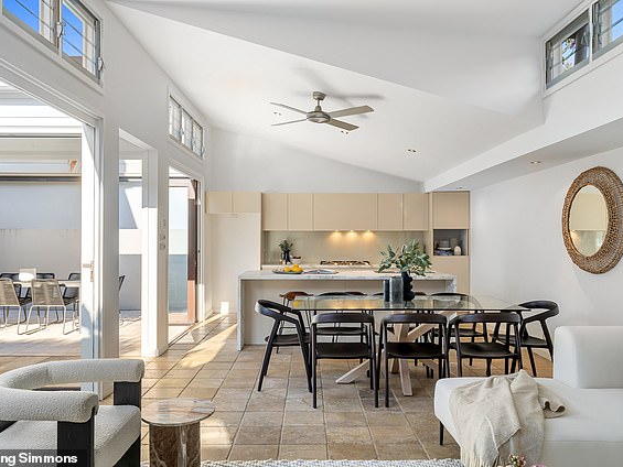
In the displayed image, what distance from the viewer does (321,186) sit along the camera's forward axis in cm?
890

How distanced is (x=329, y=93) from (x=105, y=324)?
3.02 meters

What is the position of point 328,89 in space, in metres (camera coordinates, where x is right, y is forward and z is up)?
(0.16, 4.91, 1.43)

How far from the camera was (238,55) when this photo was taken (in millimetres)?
4673

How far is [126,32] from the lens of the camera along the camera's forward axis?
14.8ft

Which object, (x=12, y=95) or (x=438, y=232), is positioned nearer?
(x=12, y=95)

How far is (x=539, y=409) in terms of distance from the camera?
2436mm

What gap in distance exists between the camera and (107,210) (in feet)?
13.2

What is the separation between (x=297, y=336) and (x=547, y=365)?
267cm

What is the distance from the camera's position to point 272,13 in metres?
4.12

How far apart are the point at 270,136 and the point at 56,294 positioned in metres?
5.02

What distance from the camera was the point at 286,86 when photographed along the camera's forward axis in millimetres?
5227

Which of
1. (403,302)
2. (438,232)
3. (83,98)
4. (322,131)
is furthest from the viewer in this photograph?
(438,232)

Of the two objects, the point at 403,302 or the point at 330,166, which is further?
the point at 330,166

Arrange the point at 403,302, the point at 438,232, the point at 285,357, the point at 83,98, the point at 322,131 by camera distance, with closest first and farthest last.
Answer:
the point at 83,98
the point at 403,302
the point at 285,357
the point at 322,131
the point at 438,232

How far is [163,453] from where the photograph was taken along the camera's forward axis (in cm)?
245

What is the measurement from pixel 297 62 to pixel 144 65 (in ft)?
5.58

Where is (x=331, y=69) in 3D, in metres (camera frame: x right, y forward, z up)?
(0.17, 4.29, 1.43)

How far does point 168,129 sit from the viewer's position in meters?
5.86

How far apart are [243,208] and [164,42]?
3.95 meters

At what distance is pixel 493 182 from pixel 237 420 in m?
5.00

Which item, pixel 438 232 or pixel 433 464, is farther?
pixel 438 232

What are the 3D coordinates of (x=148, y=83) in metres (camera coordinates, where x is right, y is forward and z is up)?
(-1.70, 5.13, 1.57)
